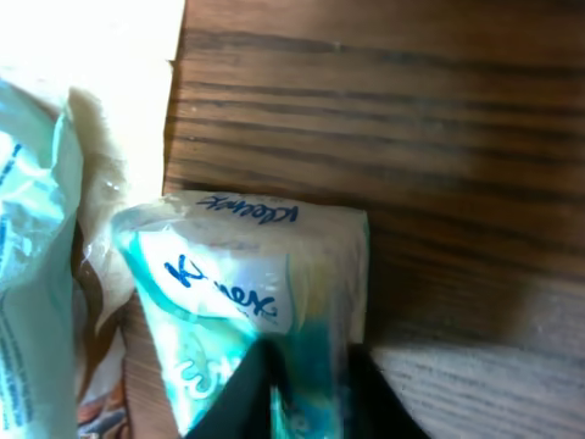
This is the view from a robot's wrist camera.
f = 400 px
pixel (265, 349) observed depth: 8.2 centimetres
pixel (505, 87) compared to pixel (347, 207), nearer: pixel (505, 87)
depth reading for pixel (564, 110): 6.3 centimetres
measured depth of pixel (35, 127): 9.0 centimetres
